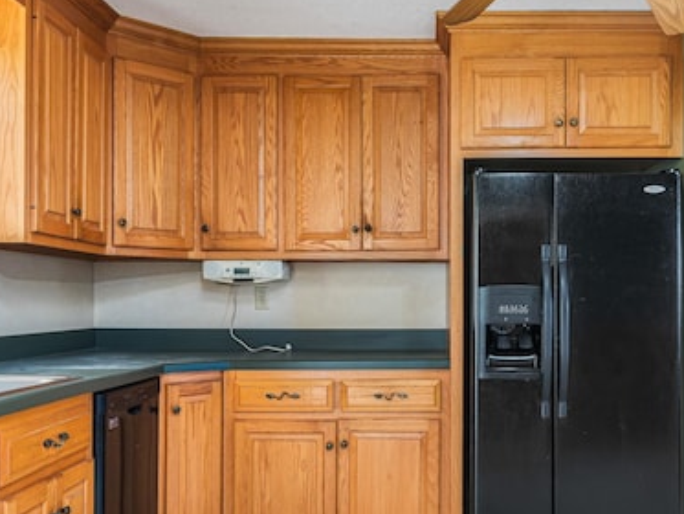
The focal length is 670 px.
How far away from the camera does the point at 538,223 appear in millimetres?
2615

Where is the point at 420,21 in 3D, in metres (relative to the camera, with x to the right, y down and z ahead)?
(0.34, -0.98, 2.88)

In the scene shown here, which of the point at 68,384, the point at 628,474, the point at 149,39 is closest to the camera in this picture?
the point at 68,384

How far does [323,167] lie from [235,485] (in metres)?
1.44

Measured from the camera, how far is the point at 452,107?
9.24 feet

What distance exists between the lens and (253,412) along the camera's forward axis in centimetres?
283

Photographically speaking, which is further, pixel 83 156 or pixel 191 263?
pixel 191 263

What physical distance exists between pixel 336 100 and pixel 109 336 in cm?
162

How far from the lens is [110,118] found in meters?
2.98

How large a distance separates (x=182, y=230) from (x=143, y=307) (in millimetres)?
583

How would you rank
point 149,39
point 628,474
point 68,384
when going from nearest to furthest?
1. point 68,384
2. point 628,474
3. point 149,39

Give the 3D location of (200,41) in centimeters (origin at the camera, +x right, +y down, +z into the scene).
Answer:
(-62, -96, 319)

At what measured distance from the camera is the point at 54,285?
10.2 feet

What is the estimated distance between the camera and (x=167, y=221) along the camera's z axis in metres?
3.08

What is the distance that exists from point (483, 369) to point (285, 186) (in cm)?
124

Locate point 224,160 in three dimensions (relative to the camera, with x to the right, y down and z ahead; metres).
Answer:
(-0.52, -0.43, 3.17)

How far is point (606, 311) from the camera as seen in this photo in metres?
2.57

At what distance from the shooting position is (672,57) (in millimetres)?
2714

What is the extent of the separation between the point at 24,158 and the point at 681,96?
8.15 ft

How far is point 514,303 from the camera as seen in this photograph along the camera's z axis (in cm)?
260

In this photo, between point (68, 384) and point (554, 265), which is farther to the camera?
point (554, 265)

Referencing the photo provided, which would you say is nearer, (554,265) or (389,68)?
(554,265)

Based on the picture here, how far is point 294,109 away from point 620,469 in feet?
6.88
